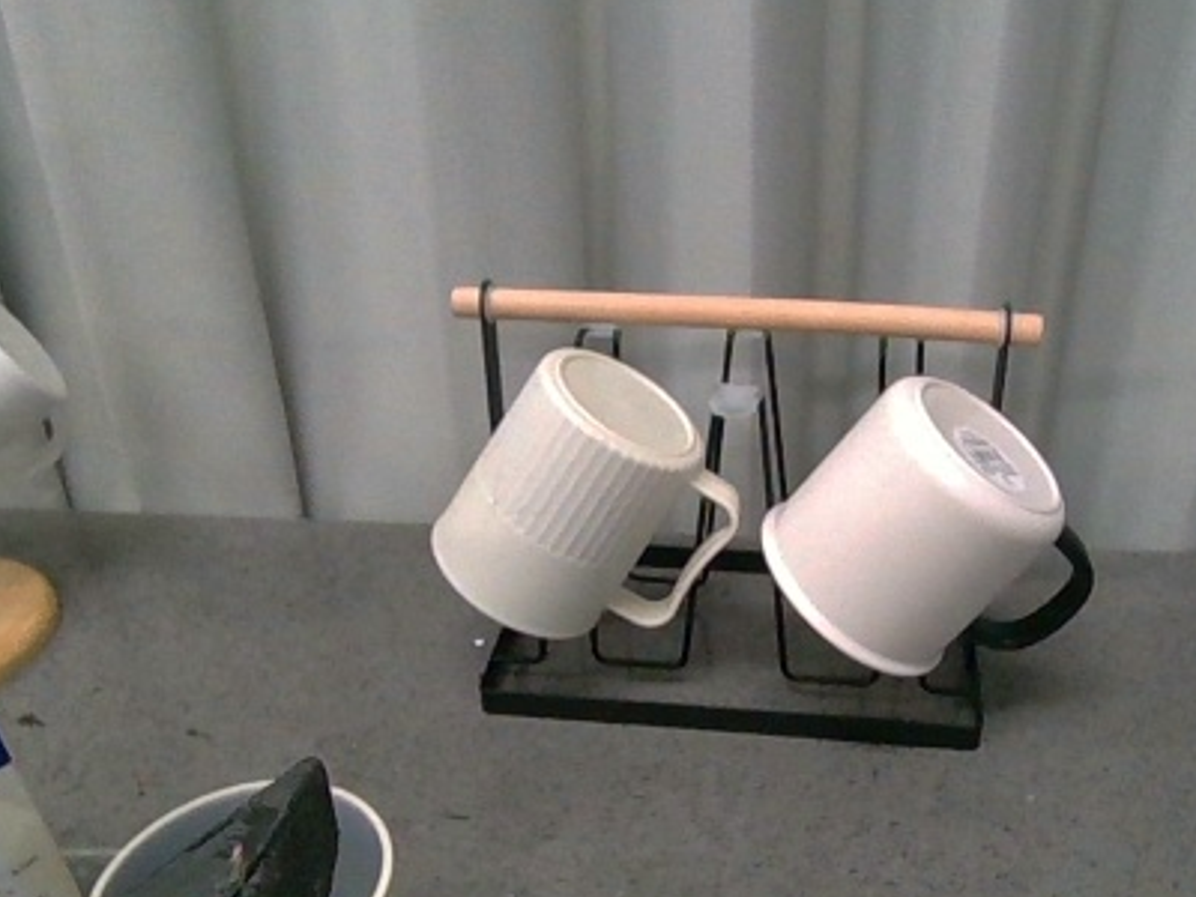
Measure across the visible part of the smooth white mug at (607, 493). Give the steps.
Actual size ≈ 11.3 cm
Opposite edges: (520, 629), (669, 398)
Size in the image = √((669 - 520)² + (629 - 398)²) = 275 px
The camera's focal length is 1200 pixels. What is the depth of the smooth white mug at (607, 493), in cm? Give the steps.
Depth = focal length × actual size / size in the image = 1200 × 11.3 / 275 = 49.3 cm
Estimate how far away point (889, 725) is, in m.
0.523
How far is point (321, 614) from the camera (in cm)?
61.2
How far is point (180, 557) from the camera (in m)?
0.657
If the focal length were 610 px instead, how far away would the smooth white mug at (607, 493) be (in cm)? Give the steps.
Depth = focal length × actual size / size in the image = 610 × 11.3 / 275 = 25.1 cm
